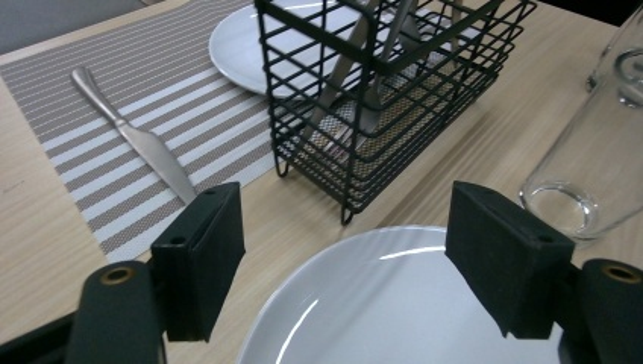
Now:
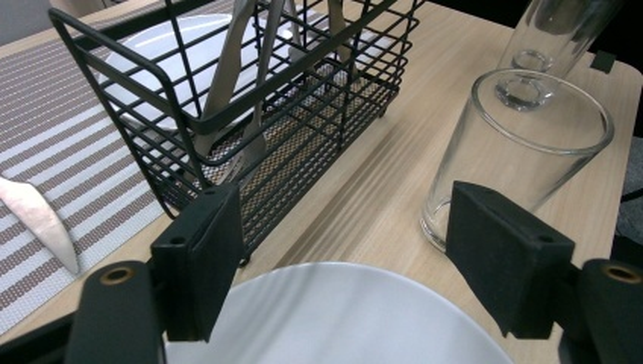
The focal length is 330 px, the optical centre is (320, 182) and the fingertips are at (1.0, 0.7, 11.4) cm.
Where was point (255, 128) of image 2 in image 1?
[375, 101]
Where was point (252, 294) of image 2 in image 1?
[355, 251]
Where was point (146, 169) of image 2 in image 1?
[274, 120]
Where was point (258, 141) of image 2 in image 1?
[376, 115]
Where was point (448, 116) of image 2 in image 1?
[542, 107]
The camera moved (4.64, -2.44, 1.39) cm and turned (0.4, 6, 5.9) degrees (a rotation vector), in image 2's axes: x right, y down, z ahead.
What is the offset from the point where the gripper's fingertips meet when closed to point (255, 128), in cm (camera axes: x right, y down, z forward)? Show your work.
Match in image 1: (375, 101)
Lens distortion: small
Corrected for the turn = (375, 101) rotated by (-0.4, -6, -5.9) degrees = (332, 101)
Parallax in x = 332 − 255 = 77 px
Pixels from centre = 332 − 320 = 12 px
Depth = (focal length × move right − pixels from centre × move ahead) / parallax = (330 × 4.64 − 12 × 1.39) / 77 = (1531.2 − 16.68) / 77 = 1514.52 / 77 = 19.7 cm
Right of the camera = (x − centre x) × depth / focal length = (255 − 320) × 19.7 / 330 = -3.9 cm
Down from the camera = (y − centre y) × depth / focal length = (128 − 182) × 19.7 / 330 = -3.2 cm
Offset = (right, down, depth) − fingertips = (-3.9, -3.2, 19.7) − (1.0, 0.7, 11.4) = (-4.9, -3.9, 8.3) cm
Between the fingers? no
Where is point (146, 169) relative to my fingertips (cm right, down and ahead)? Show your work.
Match in image 1: (274, 120)
Lens distortion: small
Corrected for the turn = (274, 120) rotated by (-0.4, -6, -5.9) degrees = (232, 128)
Parallax in x = 232 − 146 = 86 px
Pixels from centre = 232 − 320 = -88 px
Depth = (focal length × move right − pixels from centre × move ahead) / parallax = (330 × 4.64 − (-88) × 1.39) / 86 = (1531.2 − (-122.32)) / 86 = 1653.52 / 86 = 19.2 cm
Right of the camera = (x − centre x) × depth / focal length = (146 − 320) × 19.2 / 330 = -10.1 cm
Down from the camera = (y − centre y) × depth / focal length = (169 − 182) × 19.2 / 330 = -0.8 cm
Offset = (right, down, depth) − fingertips = (-10.1, -0.8, 19.2) − (1.0, 0.7, 11.4) = (-11.1, -1.5, 7.8) cm
Between the fingers? no
